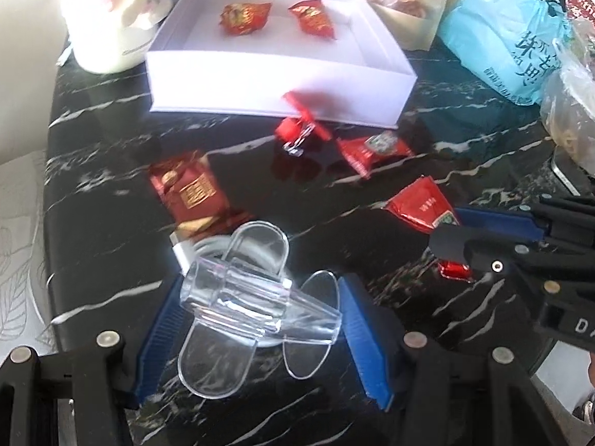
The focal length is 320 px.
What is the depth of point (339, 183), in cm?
22.6
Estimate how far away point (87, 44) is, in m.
0.244
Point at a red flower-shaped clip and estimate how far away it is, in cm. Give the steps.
Position in the image: (292, 131)
Edge pixels: (281, 140), (311, 113)
Size in pixels = sqrt((311 - 281)^2 + (140 - 113)^2) = 40 px
True size: about 3.0 cm
Depth = focal length * true size / size in pixels = 320 * 3.0 / 40 = 24.0 cm
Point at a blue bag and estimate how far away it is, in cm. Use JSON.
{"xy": [503, 29], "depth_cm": 28.0}
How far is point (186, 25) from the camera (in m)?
0.316
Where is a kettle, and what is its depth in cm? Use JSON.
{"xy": [114, 6], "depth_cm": 21.5}
